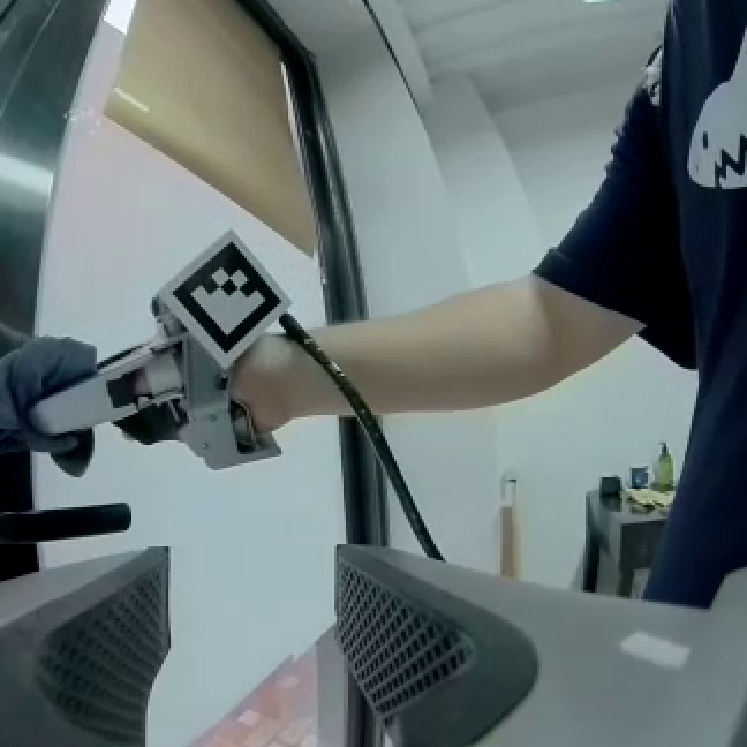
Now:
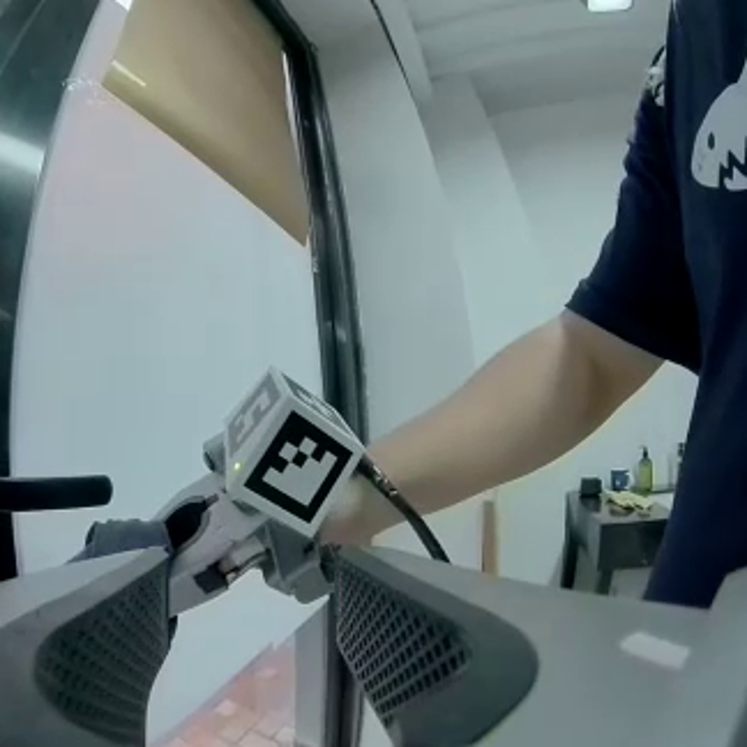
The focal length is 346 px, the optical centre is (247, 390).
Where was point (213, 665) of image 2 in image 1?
[234, 677]
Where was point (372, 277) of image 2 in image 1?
[381, 285]
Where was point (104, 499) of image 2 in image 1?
[124, 525]
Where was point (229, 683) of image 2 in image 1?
[252, 693]
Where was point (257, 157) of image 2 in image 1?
[260, 172]
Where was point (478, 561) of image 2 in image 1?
[497, 566]
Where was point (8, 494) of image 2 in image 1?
[32, 525]
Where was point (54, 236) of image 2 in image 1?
[65, 268]
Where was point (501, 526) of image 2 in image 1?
[521, 532]
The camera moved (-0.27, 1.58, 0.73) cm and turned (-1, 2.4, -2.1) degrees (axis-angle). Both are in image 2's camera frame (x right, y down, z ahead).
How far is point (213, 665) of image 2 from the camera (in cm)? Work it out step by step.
Match in image 1: (234, 677)
Lens distortion: too large to triangulate
Depth ≈ 42.2 cm
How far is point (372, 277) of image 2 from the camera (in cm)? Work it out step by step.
Match in image 1: (381, 285)
Lens distortion: too large to triangulate
Depth ≈ 84.6 cm
